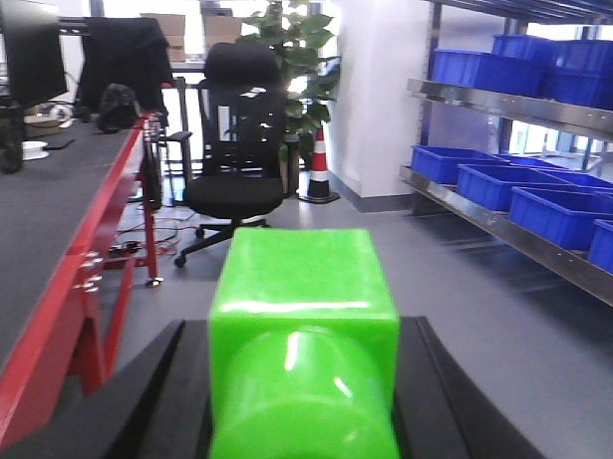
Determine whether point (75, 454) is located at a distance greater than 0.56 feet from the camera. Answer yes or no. no
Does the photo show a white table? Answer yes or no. no
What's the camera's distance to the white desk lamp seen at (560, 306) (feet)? white desk lamp not found
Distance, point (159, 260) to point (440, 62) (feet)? 5.7 feet
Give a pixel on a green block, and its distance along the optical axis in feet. (305, 360), 0.3 feet
